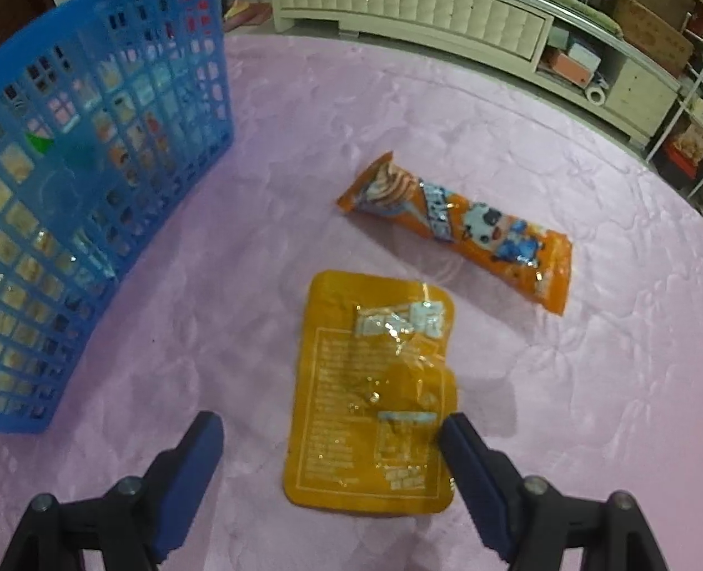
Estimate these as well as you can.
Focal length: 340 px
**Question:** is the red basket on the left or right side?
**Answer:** The basket is blue, not red, and it's on the left.

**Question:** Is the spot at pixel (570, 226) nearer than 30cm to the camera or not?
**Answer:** Yes.

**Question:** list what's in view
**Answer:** blue basket, yellow-orange pouch, orange snack wrapper, pink quilted cover, cream cabinet, gripper fingers

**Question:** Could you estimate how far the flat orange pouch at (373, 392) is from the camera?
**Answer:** Depth: 12.5cm.

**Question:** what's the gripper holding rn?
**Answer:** nothing, jaws are open

